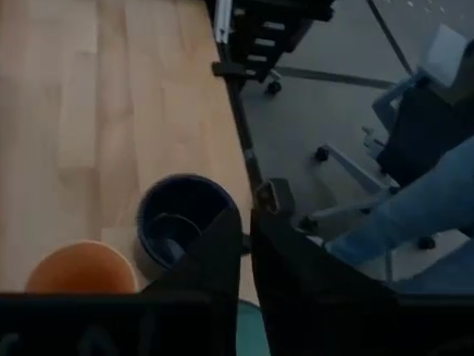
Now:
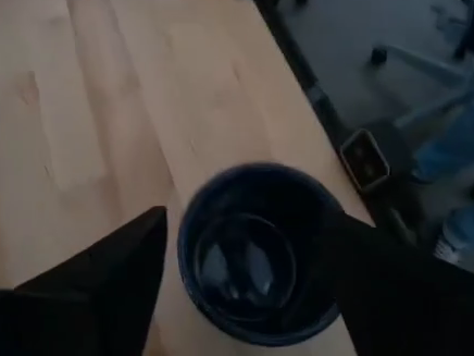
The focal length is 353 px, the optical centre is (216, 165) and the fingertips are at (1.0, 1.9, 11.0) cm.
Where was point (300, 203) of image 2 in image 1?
[217, 209]
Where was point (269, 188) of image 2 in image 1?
[199, 196]
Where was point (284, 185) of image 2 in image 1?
[208, 195]
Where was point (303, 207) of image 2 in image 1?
[218, 212]
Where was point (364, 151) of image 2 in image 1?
[267, 195]
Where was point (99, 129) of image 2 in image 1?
[97, 136]
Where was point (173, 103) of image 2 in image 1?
[152, 134]
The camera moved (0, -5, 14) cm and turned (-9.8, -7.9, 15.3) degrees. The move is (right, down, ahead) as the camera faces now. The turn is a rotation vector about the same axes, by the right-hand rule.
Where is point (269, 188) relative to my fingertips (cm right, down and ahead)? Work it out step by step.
Match in image 1: (199, 196)
Lens distortion: small
With the camera's turn undone = (199, 196) rotated by (9.8, 7.9, -15.3) degrees = (248, 133)
Parallax in y = 133 - 188 = -55 px
Pixels from centre = 133 - 165 = -32 px
Depth = (focal length * move down - pixels from centre * move ahead) / parallax = (353 * (-5) - (-32) * 14) / (-55) = (-1765 - (-448)) / (-55) = -1317 / (-55) = 23.9 cm
Right of the camera = (x - centre x) * depth / focal length = (269 - 216) * 23.9 / 353 = 3.6 cm
Down from the camera = (y - centre y) * depth / focal length = (188 - 165) * 23.9 / 353 = 1.6 cm
Offset = (right, down, depth) - fingertips = (3.6, 1.6, 23.9) - (1.0, 1.9, 11.0) = (2.6, -0.3, 12.9) cm
Between the fingers? no
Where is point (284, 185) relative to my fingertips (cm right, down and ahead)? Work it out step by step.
Match in image 1: (208, 195)
Lens distortion: small
With the camera's turn undone = (208, 195) rotated by (9.8, 7.9, -15.3) degrees = (257, 130)
Parallax in y = 130 - 185 = -55 px
Pixels from centre = 130 - 165 = -35 px
Depth = (focal length * move down - pixels from centre * move ahead) / parallax = (353 * (-5) - (-35) * 14) / (-55) = (-1765 - (-490)) / (-55) = -1275 / (-55) = 23.2 cm
Right of the camera = (x - centre x) * depth / focal length = (284 - 216) * 23.2 / 353 = 4.5 cm
Down from the camera = (y - centre y) * depth / focal length = (185 - 165) * 23.2 / 353 = 1.3 cm
Offset = (right, down, depth) - fingertips = (4.5, 1.3, 23.2) - (1.0, 1.9, 11.0) = (3.5, -0.6, 12.2) cm
Between the fingers? no
